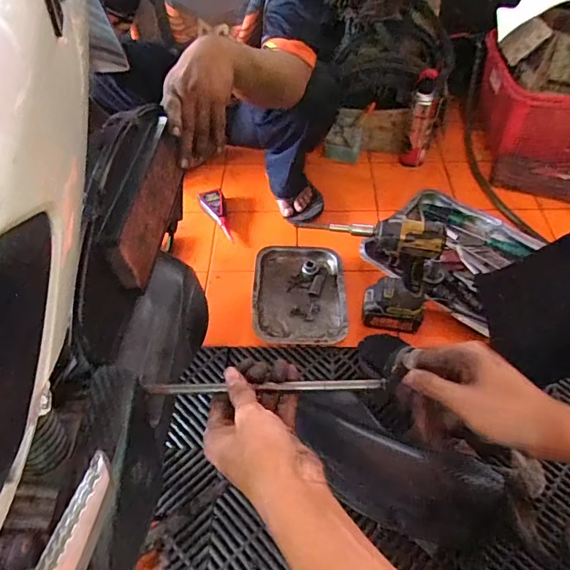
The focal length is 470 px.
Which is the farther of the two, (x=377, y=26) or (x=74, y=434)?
(x=377, y=26)

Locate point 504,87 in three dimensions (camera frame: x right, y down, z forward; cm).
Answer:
(59.3, -53.4, 127.3)

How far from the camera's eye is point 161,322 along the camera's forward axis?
0.537m

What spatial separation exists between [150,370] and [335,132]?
36.62 inches

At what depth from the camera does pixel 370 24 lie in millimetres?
1257

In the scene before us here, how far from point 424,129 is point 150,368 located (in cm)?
98.4

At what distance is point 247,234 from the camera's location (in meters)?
1.120

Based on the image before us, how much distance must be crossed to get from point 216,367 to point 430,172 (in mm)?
777

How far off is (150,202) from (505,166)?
1041mm

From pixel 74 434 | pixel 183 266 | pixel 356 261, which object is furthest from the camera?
pixel 356 261

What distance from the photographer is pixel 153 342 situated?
0.516 meters

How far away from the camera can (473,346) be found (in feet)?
1.342

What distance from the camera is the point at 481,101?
51.08 inches

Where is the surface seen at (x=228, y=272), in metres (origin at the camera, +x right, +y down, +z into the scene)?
(-0.128, -0.029, 1.062)

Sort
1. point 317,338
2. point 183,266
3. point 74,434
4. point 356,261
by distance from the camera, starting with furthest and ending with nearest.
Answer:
point 356,261 > point 317,338 > point 183,266 > point 74,434

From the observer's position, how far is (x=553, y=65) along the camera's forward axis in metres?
1.060

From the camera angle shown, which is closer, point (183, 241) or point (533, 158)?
point (183, 241)

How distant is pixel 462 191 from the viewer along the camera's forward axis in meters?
1.238

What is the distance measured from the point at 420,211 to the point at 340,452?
63.6cm

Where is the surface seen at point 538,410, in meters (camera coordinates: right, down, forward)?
(0.201, 0.099, 0.373)

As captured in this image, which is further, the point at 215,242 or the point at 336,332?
the point at 215,242

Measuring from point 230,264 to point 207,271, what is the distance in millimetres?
55

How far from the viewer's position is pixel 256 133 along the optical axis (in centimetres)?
97.9
